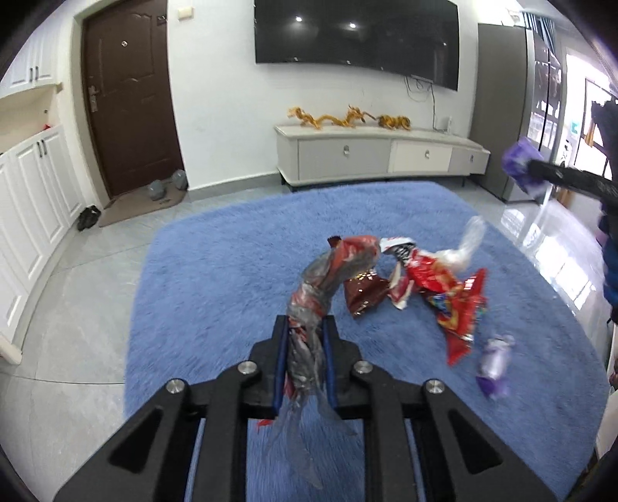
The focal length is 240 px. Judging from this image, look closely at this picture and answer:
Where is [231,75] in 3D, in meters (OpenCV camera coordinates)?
(-0.412, -1.028, 0.968)

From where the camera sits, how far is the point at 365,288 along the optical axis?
21.3 cm

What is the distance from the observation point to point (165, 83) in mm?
1219

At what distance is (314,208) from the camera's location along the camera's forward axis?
365mm

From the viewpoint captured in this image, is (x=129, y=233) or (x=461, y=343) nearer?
(x=461, y=343)

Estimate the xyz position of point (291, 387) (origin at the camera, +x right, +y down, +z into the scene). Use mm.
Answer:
(-7, 61, 101)

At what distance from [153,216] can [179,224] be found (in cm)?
128.1

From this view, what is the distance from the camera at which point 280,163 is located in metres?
1.367

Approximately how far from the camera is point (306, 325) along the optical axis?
11.0 cm

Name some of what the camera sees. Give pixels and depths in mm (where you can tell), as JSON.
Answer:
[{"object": "brown door", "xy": [131, 96]}, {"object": "TV stand", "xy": [382, 154], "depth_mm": 1270}, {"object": "brown wrapper", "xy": [362, 295], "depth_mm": 212}, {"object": "small purple wrapper", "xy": [494, 363], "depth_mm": 142}, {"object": "large TV", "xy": [355, 34]}, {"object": "blue rug", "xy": [216, 270], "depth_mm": 266}]

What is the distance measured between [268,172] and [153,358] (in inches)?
56.48

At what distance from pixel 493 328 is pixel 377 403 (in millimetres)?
229

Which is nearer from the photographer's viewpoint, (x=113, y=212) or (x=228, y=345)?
(x=228, y=345)

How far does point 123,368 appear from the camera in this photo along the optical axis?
22.82 inches

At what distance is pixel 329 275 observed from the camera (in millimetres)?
110

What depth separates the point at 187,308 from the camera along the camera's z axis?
0.224m

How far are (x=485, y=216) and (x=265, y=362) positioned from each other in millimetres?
1816

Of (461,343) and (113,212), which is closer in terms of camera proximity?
(461,343)
